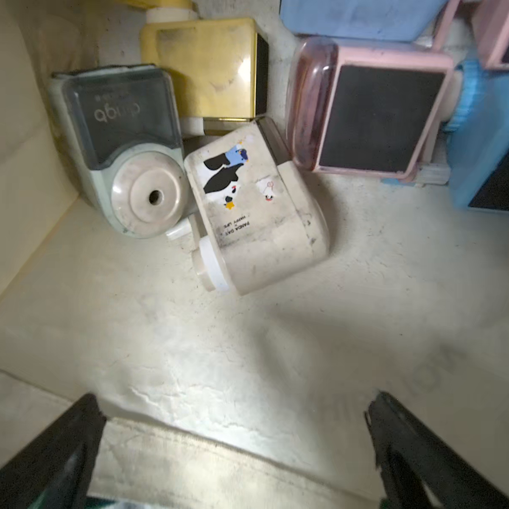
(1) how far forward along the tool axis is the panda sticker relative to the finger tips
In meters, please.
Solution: 0.091 meters
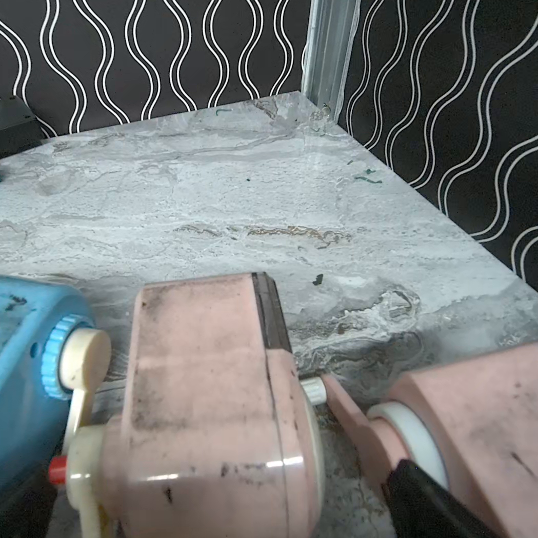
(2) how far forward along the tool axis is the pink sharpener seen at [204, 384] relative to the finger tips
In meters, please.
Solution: 0.022 meters
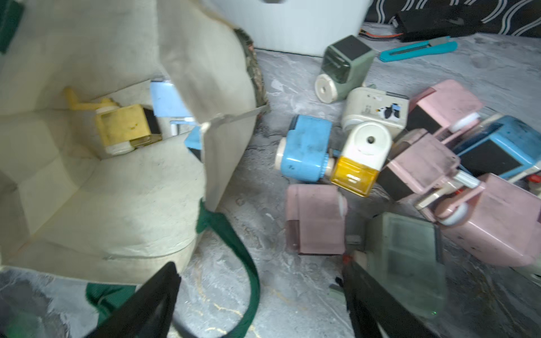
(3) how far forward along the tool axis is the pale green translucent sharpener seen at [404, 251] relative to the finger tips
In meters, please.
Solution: 0.080 meters
